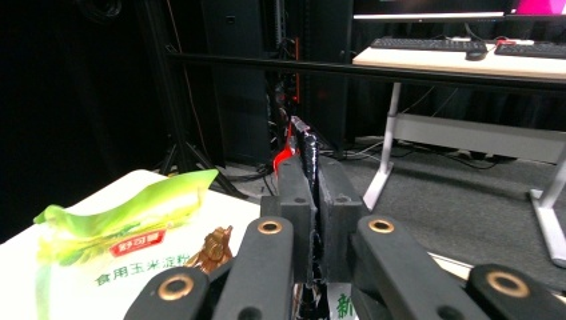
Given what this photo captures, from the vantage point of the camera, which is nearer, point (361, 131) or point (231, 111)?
point (231, 111)

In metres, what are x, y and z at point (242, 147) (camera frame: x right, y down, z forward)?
(-0.241, -0.083, 1.774)

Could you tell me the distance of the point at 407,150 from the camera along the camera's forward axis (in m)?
1.950

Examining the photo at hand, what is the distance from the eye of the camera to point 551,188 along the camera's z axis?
133.0cm

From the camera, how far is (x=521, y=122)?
1.555m

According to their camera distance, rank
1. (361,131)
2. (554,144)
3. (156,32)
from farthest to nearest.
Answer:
(361,131) → (554,144) → (156,32)

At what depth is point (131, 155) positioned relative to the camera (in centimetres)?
139.1

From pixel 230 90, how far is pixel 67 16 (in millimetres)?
755

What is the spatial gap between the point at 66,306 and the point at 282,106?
172.4cm

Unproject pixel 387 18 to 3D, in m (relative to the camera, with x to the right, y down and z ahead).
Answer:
(0.486, -0.656, 1.319)

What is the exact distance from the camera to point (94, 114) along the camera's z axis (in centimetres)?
119.0

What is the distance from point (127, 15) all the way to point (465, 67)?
1307mm

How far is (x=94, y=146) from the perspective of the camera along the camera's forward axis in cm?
122.3

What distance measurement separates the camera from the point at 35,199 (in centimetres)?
107.3

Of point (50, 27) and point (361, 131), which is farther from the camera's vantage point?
point (361, 131)

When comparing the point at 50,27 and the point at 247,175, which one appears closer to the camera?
the point at 50,27

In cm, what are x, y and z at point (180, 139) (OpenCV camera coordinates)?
(-50.9, -10.9, 145.9)

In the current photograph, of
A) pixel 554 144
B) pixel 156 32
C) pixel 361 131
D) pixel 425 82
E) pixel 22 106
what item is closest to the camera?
pixel 425 82

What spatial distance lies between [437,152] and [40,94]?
6.857ft

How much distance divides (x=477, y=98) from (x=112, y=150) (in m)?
1.876

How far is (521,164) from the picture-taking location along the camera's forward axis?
1.773 metres

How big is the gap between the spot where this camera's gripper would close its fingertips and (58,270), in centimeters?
20.1

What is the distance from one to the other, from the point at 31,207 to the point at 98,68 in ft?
1.921

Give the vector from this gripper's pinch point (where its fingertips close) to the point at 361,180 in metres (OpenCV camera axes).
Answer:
(0.447, 0.106, 1.555)

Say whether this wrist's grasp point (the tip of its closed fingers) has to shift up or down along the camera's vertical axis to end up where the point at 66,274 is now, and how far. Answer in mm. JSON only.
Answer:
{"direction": "down", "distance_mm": 72}

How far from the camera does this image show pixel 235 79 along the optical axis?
1549 mm

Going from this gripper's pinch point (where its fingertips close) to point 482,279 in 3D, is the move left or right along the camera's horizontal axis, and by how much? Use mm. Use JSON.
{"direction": "right", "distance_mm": 29}
